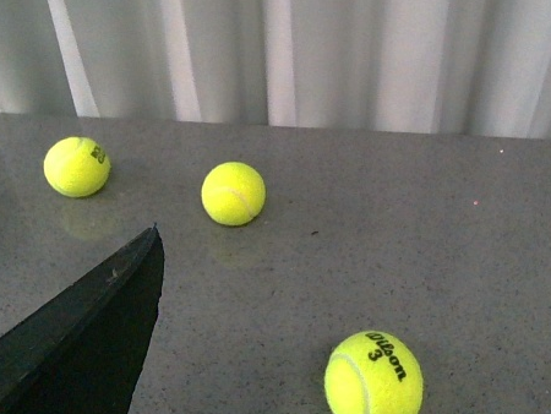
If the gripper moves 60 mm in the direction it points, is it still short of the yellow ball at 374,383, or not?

yes

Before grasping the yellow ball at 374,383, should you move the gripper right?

yes

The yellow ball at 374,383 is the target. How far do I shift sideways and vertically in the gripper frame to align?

right by 27 mm, down by 227 mm

